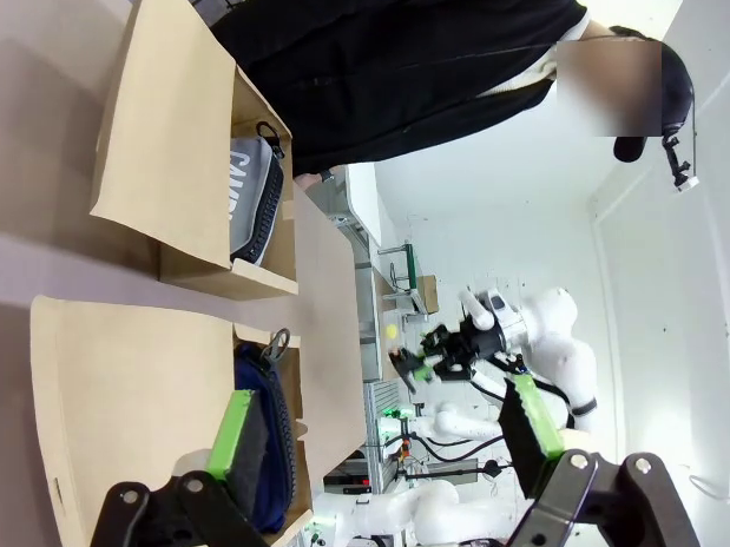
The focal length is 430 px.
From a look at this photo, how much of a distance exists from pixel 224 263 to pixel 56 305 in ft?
0.548

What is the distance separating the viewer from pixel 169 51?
0.292 meters

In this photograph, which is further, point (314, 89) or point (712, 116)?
point (712, 116)

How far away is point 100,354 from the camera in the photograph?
0.246m

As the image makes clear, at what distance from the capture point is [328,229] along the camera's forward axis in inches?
41.50

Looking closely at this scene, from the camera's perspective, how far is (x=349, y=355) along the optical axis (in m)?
1.118

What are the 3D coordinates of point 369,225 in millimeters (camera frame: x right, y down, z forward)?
(19, -195, 1740)

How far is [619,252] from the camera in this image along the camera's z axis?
3.301m

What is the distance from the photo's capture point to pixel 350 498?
997 millimetres

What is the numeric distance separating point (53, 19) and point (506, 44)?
1.934 ft

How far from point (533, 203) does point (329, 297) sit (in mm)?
3242

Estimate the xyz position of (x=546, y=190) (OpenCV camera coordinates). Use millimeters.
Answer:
(1610, -743, 3523)

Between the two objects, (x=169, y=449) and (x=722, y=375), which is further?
(x=722, y=375)

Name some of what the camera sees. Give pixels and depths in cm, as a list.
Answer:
- box (125,383): 25.6 cm

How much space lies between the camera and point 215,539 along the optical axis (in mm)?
74

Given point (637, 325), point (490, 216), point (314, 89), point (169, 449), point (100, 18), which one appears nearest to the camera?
point (169, 449)

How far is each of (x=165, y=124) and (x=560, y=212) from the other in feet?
13.131

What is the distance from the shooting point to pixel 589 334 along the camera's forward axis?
3.403 metres
